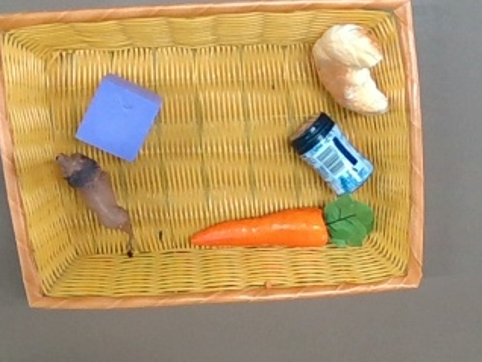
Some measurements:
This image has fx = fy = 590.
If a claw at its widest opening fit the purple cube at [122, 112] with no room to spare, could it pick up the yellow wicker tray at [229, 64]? no
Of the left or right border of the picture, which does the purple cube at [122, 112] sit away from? right
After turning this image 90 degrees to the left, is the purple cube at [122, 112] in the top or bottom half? bottom
